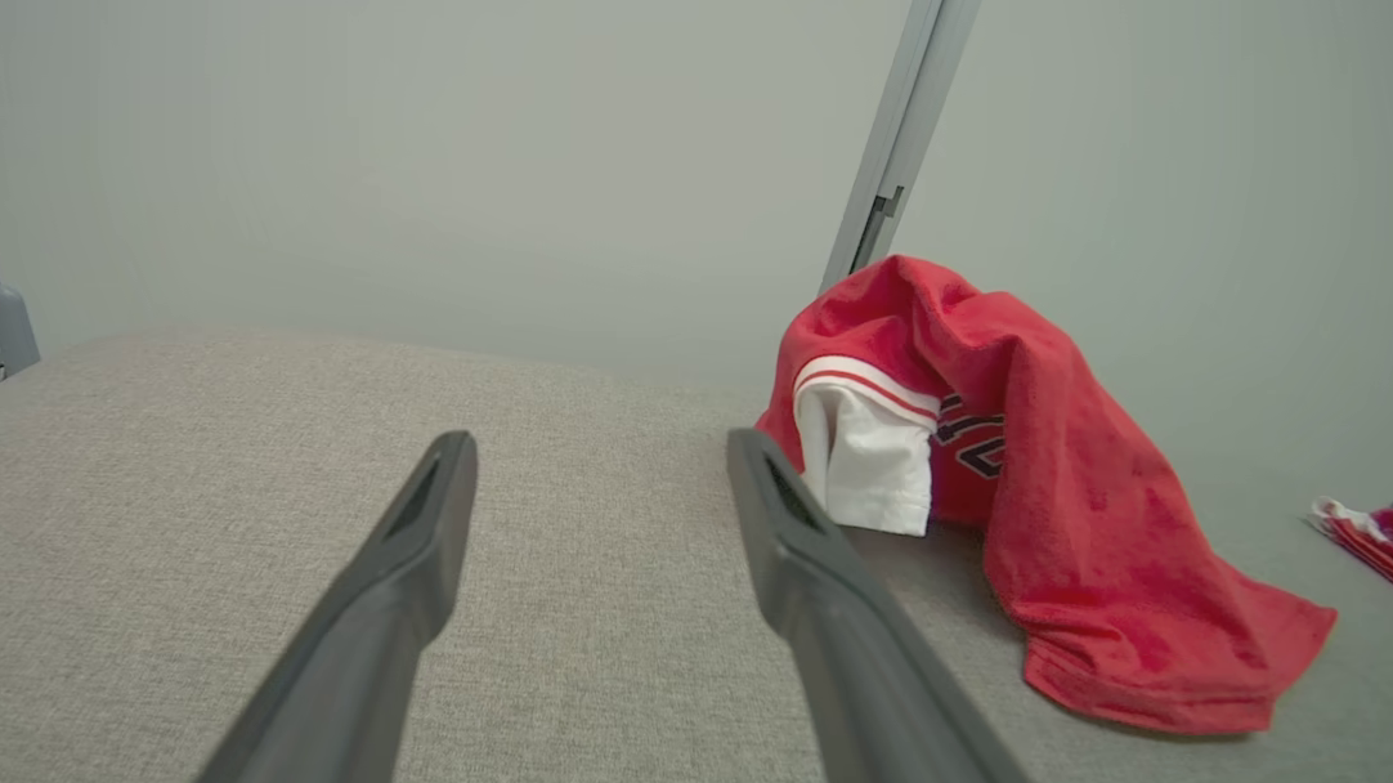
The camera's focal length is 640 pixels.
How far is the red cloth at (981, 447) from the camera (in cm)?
26.2
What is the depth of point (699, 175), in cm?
68.7
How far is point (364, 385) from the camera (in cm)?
39.8
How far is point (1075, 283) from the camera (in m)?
0.759
